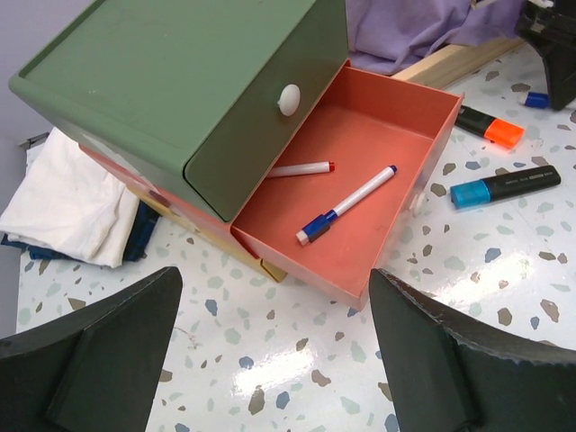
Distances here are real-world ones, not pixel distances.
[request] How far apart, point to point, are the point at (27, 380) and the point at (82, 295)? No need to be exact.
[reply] ~44 centimeters.
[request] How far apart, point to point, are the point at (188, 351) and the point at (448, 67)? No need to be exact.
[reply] ~44 centimeters.
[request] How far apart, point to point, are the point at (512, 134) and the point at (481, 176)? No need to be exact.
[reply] ~6 centimeters.
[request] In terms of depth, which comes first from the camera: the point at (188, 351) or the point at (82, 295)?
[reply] The point at (188, 351).
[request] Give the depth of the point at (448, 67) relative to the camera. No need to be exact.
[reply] ~42 centimeters.
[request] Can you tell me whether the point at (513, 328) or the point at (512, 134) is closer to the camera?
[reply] The point at (513, 328).
